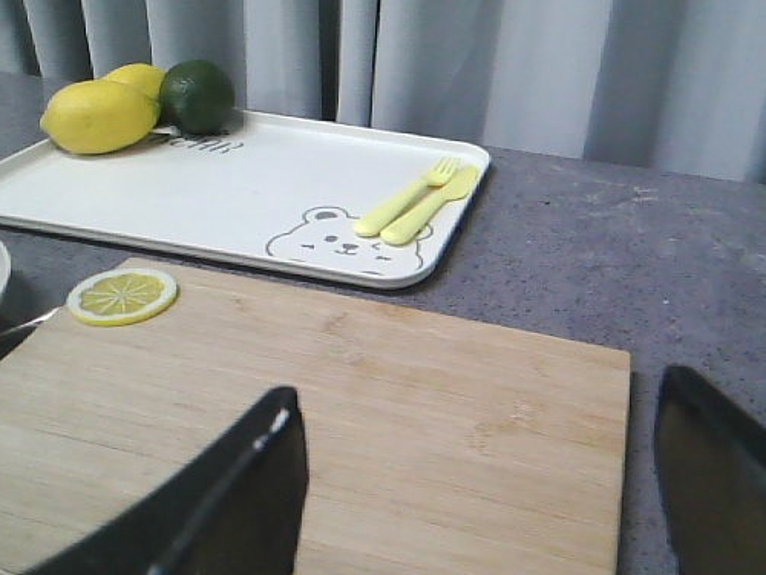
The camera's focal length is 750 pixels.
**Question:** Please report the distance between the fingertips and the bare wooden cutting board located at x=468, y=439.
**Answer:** about 25.9 centimeters

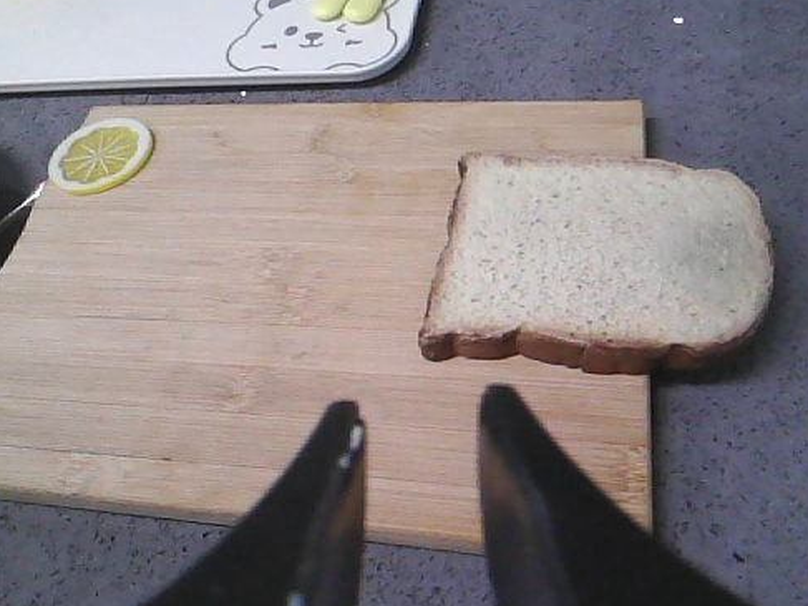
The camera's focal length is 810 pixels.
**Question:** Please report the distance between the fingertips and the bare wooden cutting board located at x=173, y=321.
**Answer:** about 29.1 centimeters

